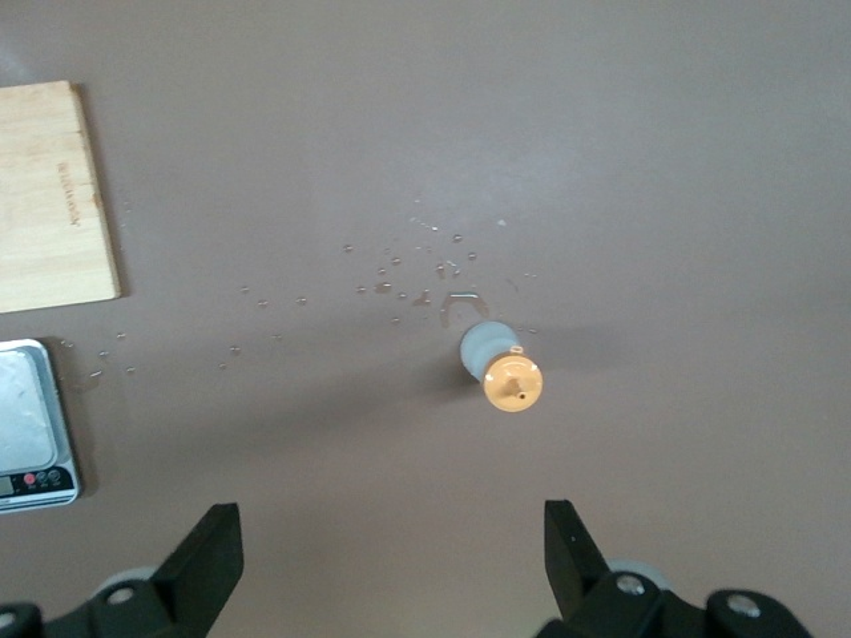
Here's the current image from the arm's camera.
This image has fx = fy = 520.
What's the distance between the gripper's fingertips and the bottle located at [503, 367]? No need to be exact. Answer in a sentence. That's about 31 cm.
